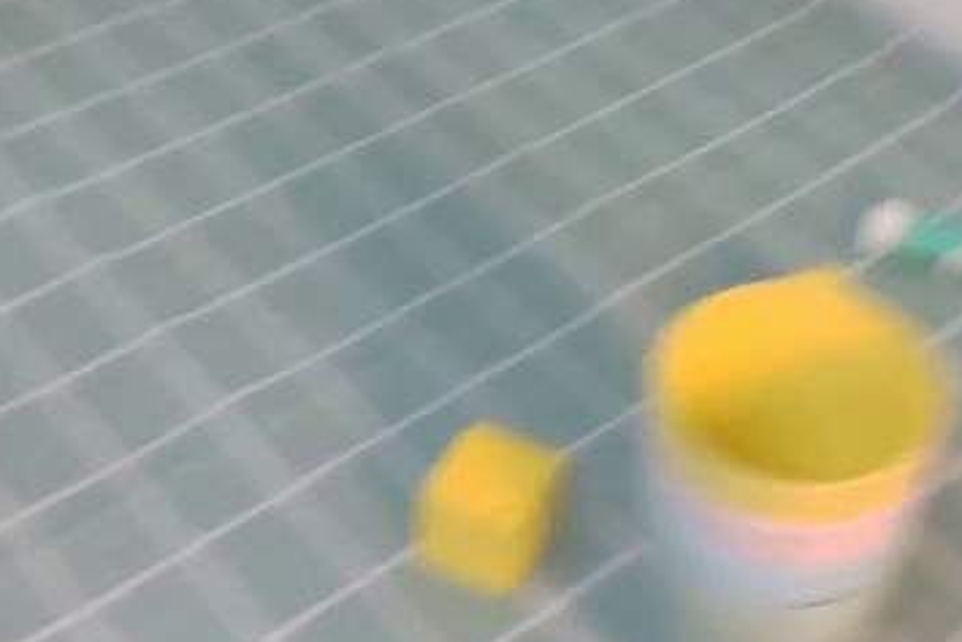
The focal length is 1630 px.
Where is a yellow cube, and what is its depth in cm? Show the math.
Location: (486, 502)
Endpoints: (453, 575), (522, 437)
Apparent size = √((522 − 453)² + (575 − 437)²) = 154 px
Real size ≈ 5.3 cm
Distance from the camera = focal length × real size ÷ apparent size = 1630 × 5.3 ÷ 154 = 56.1 cm
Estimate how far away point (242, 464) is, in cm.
59.4
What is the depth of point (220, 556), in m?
0.56
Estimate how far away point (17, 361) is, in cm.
62.2
